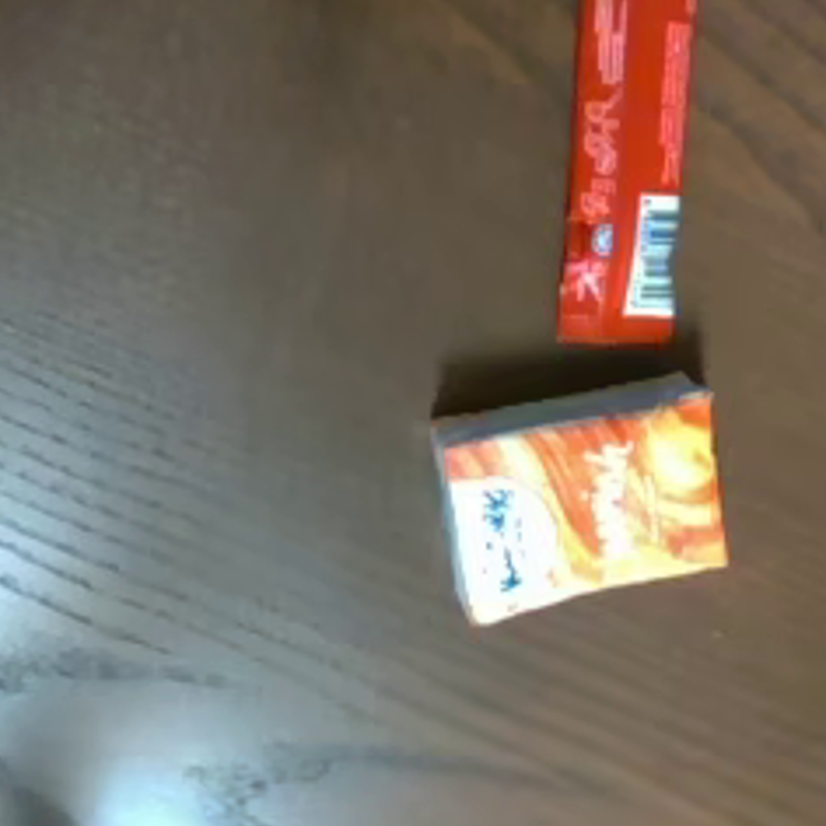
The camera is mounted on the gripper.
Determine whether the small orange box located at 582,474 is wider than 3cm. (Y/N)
Y

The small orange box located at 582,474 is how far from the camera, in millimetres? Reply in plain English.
The small orange box located at 582,474 sits 296mm from the camera.

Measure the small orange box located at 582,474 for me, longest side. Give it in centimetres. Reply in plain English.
At full length, the small orange box located at 582,474 measures close to 7.3cm.

